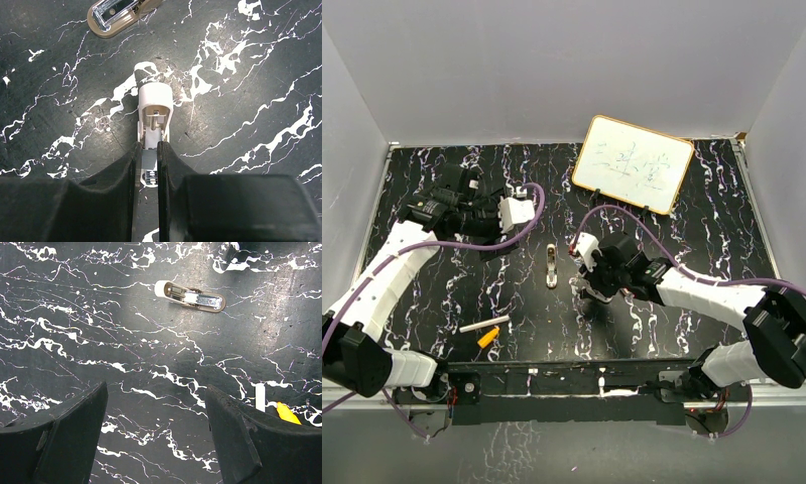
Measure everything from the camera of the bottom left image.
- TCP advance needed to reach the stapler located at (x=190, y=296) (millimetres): 182
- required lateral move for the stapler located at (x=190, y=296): right
